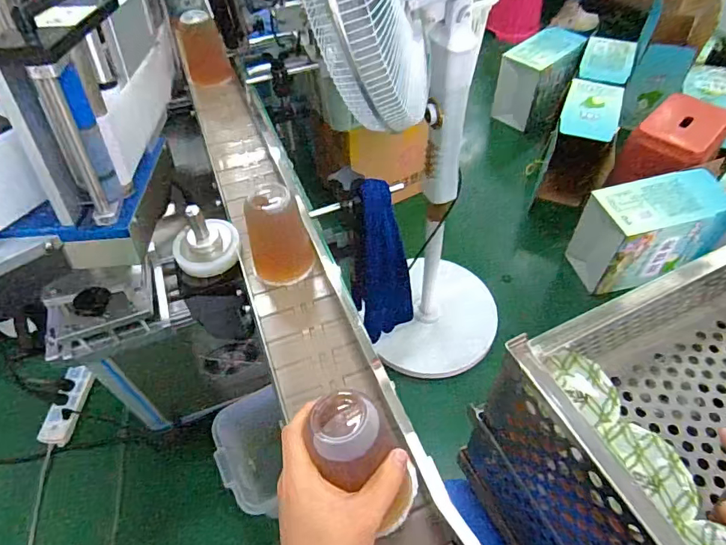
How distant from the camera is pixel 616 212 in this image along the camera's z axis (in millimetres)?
1401

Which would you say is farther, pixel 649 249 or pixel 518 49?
pixel 518 49

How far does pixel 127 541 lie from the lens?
3.797 feet

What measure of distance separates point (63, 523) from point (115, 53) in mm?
1164

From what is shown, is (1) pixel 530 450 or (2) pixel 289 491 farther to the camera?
(1) pixel 530 450

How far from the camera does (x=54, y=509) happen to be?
120.7 cm

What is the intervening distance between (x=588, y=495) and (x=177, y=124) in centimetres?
100.5

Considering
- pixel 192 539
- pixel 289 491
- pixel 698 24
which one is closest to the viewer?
pixel 289 491

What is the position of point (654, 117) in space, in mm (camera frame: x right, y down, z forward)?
(1099, -584, 1775)

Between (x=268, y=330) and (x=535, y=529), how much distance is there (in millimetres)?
380

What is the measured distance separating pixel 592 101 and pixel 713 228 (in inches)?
28.06

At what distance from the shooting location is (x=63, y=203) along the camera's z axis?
528mm

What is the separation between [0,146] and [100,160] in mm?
90

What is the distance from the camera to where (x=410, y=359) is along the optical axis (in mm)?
1477

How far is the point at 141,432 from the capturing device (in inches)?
51.52

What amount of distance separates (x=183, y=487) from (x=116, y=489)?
0.576 feet

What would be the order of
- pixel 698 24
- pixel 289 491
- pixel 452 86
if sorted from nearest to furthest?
pixel 289 491 → pixel 452 86 → pixel 698 24

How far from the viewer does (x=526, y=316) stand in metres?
1.784

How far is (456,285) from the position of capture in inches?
60.61

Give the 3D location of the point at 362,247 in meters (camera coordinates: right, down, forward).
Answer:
(0.000, -0.039, 0.737)

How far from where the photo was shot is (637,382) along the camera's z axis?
587 millimetres

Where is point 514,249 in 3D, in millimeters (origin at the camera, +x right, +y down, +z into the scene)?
(580, -87, 1807)
